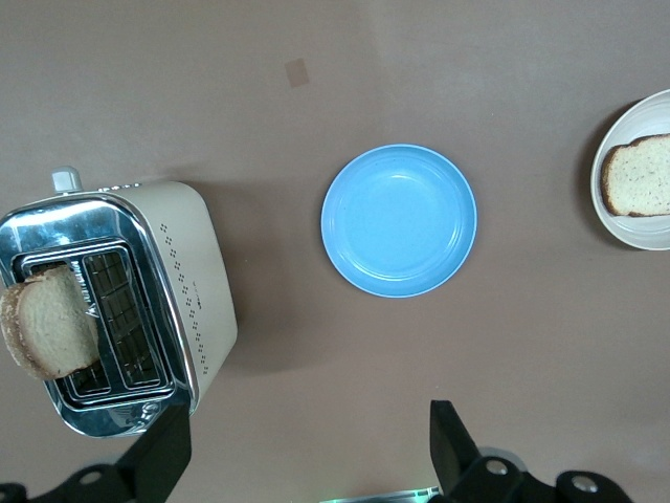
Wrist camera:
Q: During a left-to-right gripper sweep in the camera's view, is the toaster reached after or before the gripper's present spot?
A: before
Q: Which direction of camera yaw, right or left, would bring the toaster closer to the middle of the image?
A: left
